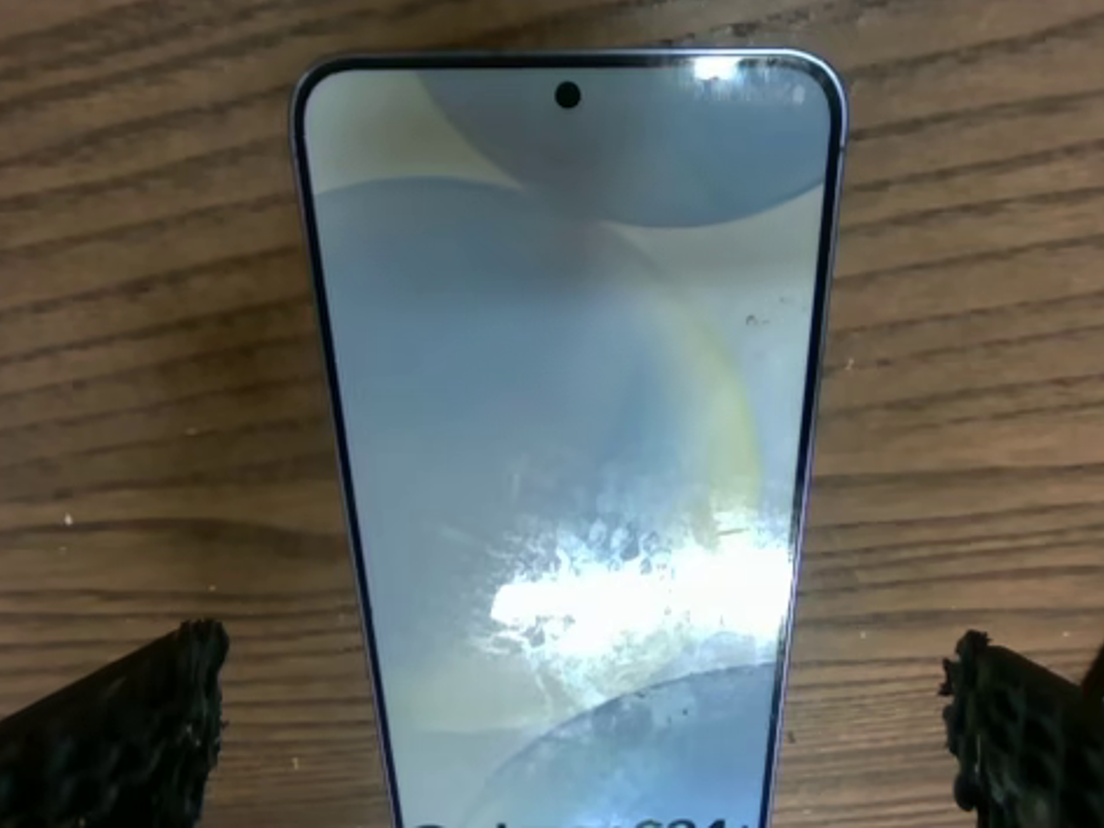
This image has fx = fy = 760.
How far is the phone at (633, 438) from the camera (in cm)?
12.2
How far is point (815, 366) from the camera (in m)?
0.119
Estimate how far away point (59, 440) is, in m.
0.125
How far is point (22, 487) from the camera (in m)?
0.128
